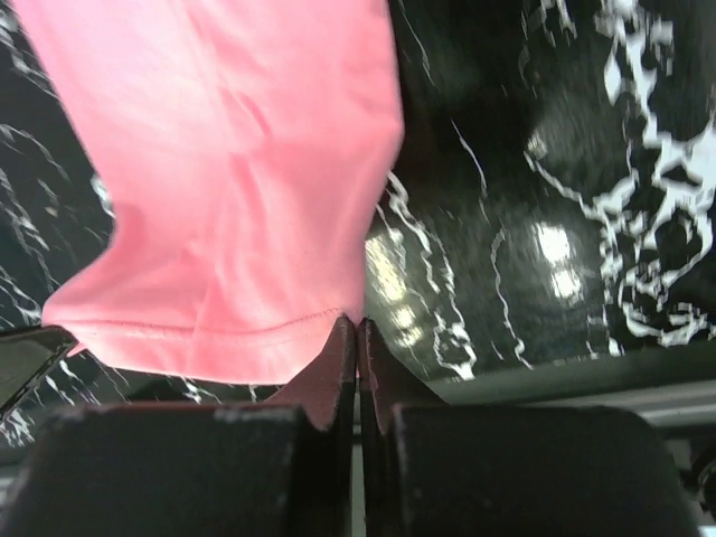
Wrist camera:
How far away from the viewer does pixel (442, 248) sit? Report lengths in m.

0.245m

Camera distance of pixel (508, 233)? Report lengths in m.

0.231m

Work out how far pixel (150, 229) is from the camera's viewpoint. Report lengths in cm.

25.9cm

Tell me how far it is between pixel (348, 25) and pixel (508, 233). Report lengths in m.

0.130m

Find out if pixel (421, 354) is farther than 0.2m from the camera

yes

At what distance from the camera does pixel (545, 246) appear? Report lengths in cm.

22.9cm

